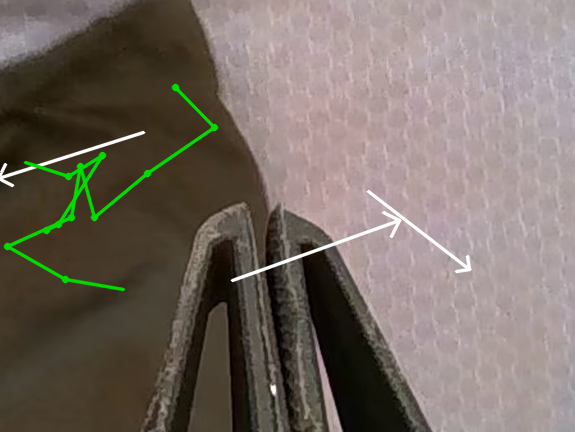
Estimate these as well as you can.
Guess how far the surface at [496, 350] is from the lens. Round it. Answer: Roughly 29 centimeters
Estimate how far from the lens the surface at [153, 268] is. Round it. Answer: Roughly 26 centimeters
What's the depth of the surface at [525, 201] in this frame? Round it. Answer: Roughly 30 centimeters
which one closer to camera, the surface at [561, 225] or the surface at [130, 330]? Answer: The surface at [130, 330]
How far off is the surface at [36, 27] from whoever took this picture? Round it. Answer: Roughly 27 centimeters
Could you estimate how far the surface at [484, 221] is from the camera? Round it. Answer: Roughly 30 centimeters
